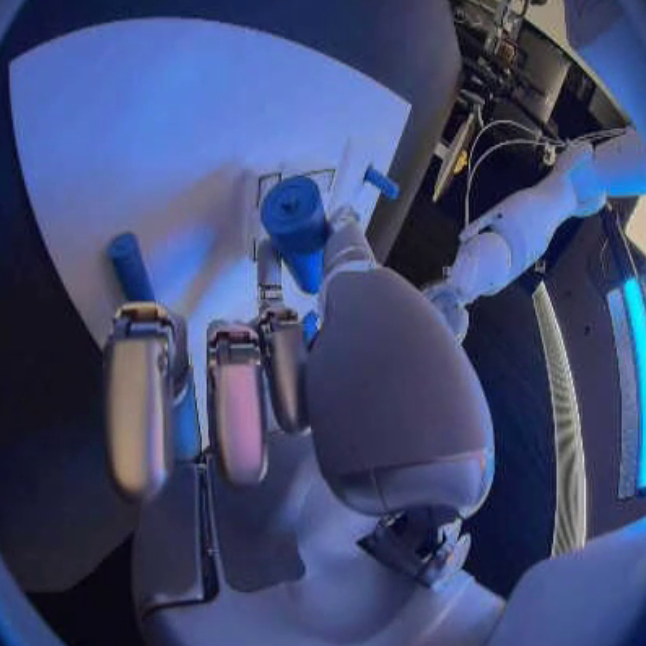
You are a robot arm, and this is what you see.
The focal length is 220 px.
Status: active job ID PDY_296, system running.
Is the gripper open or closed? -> The hand is partly closed, with its thumb and a finger around a blue object.
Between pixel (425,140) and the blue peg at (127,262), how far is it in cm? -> 55.0
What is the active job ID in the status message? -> The active job ID is PDY_296.
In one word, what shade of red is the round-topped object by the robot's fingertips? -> Blue
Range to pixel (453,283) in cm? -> 34.2
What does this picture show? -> A robot hand with metallic fingers reaches toward a blue round-topped object over a white board with other blue pegs, while another white robot arm is visible on the right.
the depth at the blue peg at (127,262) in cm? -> 7.2
